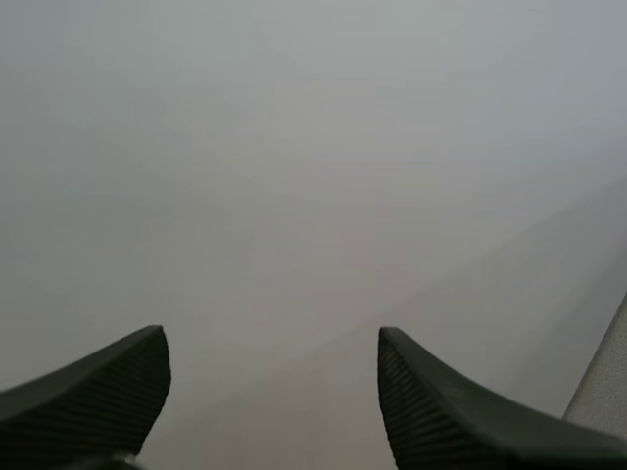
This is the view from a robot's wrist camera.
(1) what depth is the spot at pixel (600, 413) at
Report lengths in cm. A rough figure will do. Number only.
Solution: 47
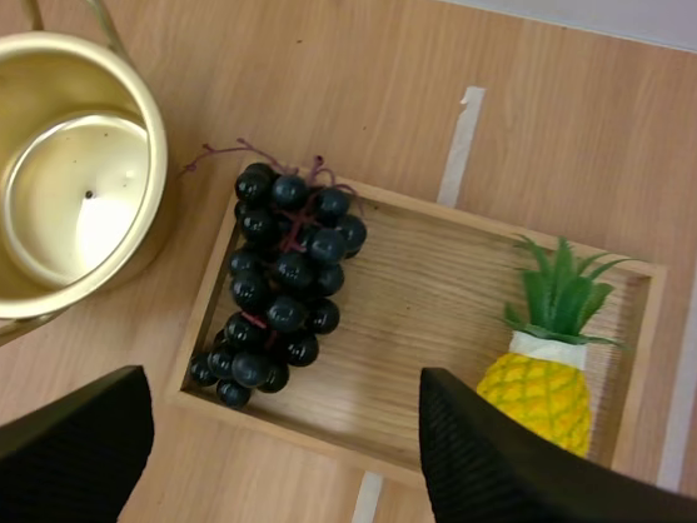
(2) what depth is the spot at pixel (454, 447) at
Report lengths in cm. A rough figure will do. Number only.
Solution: 9
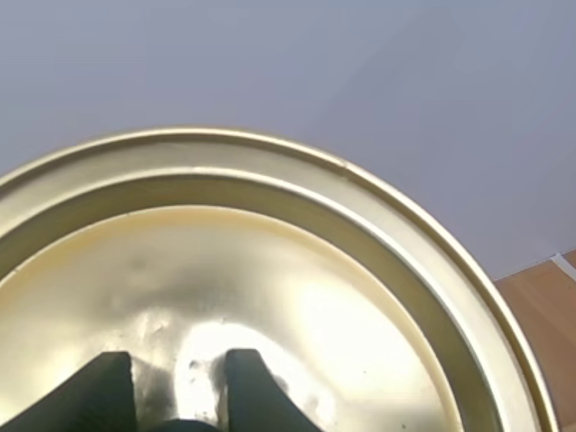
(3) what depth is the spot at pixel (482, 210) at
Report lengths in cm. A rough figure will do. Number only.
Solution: 47
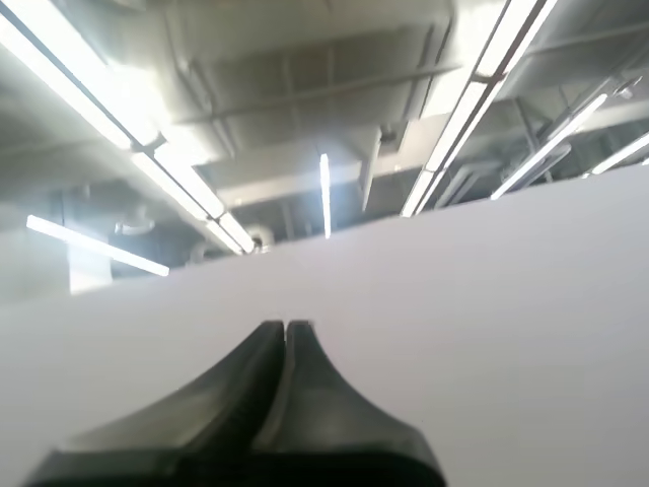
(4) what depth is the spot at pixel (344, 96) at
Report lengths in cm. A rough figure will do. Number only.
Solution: 227
